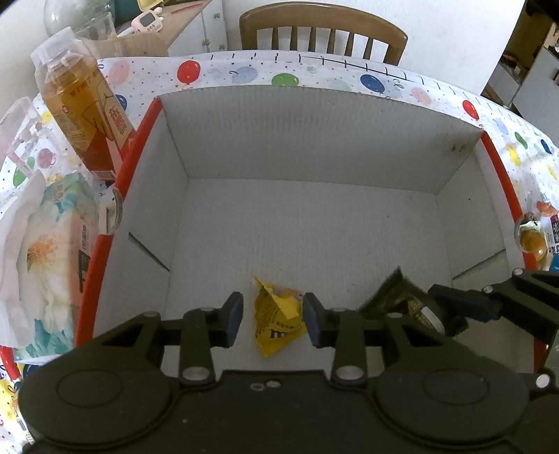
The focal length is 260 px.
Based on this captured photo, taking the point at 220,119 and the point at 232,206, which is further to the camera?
the point at 232,206

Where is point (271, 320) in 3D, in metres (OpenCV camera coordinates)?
(-0.002, 0.055, 0.168)

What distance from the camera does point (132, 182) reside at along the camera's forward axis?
137 mm

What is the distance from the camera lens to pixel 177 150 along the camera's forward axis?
20.6cm

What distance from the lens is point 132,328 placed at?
80mm

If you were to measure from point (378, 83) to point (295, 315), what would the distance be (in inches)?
14.58

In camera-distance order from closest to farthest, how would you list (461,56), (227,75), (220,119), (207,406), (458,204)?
1. (207,406)
2. (220,119)
3. (458,204)
4. (227,75)
5. (461,56)

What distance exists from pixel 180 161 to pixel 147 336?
0.593 feet

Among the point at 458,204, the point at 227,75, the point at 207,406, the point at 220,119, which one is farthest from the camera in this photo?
the point at 227,75

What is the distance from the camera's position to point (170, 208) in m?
0.203

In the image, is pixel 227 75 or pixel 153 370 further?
pixel 227 75

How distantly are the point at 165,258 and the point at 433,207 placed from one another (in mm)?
265

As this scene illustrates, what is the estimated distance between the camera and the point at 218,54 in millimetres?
357

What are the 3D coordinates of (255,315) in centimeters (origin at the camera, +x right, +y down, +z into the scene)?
(-1.5, 5.9, 19.4)

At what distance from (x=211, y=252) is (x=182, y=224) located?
40 millimetres

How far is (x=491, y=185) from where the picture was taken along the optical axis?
0.504 ft

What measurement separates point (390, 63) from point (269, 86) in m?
0.632

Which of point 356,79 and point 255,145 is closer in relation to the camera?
point 255,145

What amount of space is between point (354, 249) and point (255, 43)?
2.039 feet

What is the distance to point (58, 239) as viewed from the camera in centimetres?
14.3

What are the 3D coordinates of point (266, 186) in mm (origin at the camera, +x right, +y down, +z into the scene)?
(-8, -48, 243)

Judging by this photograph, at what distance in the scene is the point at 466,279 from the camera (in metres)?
0.185

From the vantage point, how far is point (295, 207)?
0.235 metres
